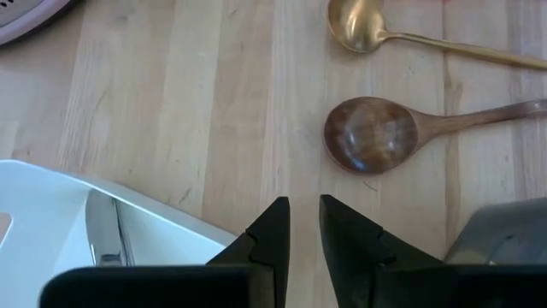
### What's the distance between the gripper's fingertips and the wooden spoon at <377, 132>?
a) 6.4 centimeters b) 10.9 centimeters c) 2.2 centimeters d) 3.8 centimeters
b

